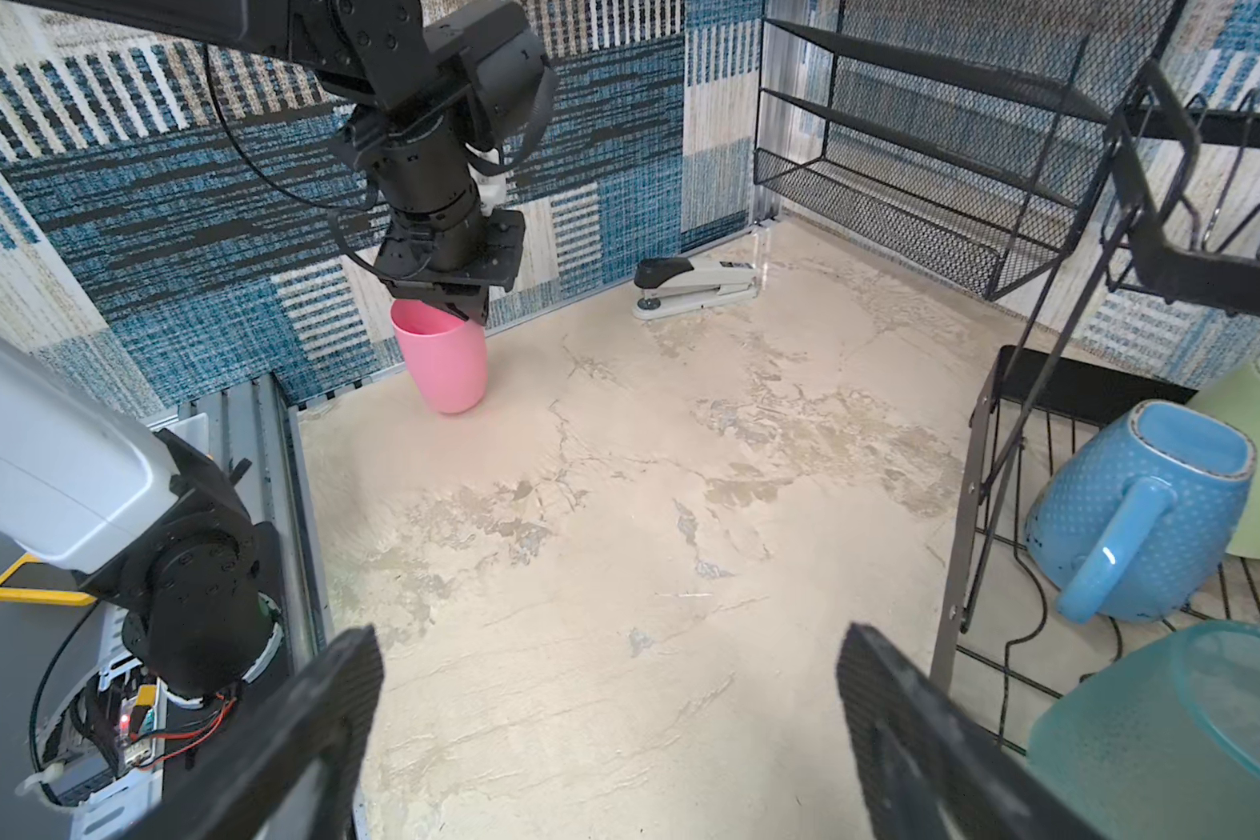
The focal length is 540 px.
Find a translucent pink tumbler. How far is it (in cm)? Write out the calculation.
Pixel: (442, 345)
Edge pixels: (405, 363), (485, 339)
Apparent size = √((485 − 405)² + (363 − 339)²) = 84 px
True size ≈ 7.2 cm
Depth = focal length × true size ÷ apparent size = 540 × 7.2 ÷ 84 = 46.3 cm
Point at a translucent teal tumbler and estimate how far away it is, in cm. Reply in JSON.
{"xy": [1221, 738], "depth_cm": 18.9}
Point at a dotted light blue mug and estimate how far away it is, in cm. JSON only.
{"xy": [1136, 514], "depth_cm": 28.7}
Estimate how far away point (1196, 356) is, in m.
0.492
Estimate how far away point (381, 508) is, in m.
0.464
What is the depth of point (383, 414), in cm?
55.4
